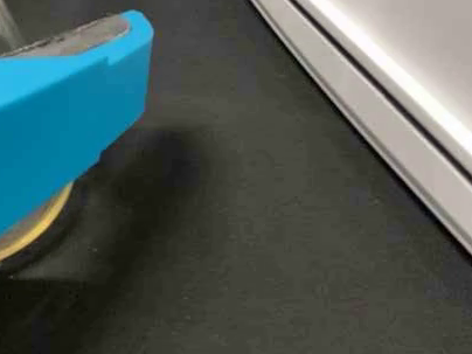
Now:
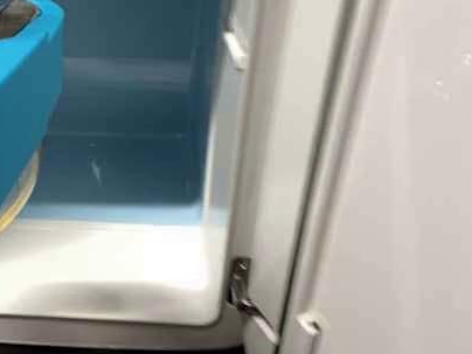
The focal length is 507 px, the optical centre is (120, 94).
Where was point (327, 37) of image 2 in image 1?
out of view
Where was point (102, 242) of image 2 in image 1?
out of view
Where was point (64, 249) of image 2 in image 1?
out of view
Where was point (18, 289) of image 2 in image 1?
out of view
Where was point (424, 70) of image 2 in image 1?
out of view
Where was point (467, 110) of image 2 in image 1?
out of view
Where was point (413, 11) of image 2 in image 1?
out of view
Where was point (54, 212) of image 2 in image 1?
out of view
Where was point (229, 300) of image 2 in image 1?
out of view
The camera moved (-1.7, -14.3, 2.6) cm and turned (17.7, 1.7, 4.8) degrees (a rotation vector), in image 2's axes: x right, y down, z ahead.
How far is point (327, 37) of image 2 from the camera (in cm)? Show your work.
Match in image 1: out of view, so can't triangulate
Depth by eye ≈ 19.1 cm
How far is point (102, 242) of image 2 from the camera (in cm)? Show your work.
Match in image 1: out of view, so can't triangulate
Depth by eye ≈ 36.1 cm
